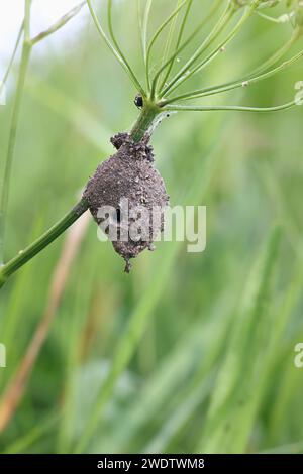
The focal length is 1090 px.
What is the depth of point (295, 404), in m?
0.243
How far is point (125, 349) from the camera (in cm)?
19.6
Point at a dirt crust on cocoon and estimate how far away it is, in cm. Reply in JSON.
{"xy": [129, 193], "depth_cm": 12.0}
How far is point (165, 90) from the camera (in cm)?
11.9
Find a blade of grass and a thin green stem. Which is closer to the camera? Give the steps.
Blade of grass: pixel (144, 309), depth ≈ 20.0 cm
Thin green stem: pixel (228, 108), depth ≈ 11.5 cm
Comparison: 11.5 < 20.0
Answer: thin green stem
